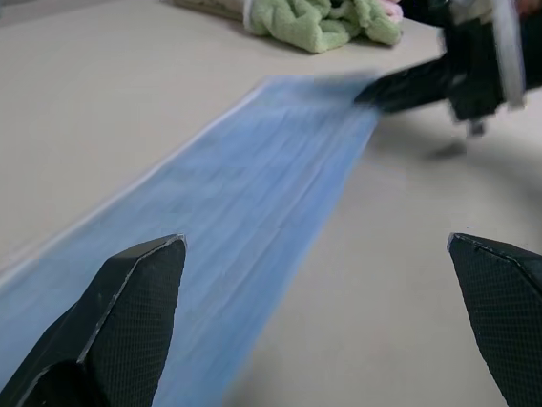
Along the depth axis, the point at x=321, y=3 lies beyond the point at x=6, y=333 by 30 cm.
The photo places the point at x=481, y=325 at a depth of 8 cm.
distance from the point at x=6, y=333 to the point at x=14, y=289 is roughly 2 cm
Relative to the camera, the point at x=202, y=247 sits at a depth of 19 cm.
Measured point to point, the point at x=481, y=325 and the point at x=202, y=247 are 13 cm apart.
The distance from the camera to the point at x=390, y=155 is 27 cm.
From where the picture was taken, the point at x=14, y=289 is about 16 cm away.
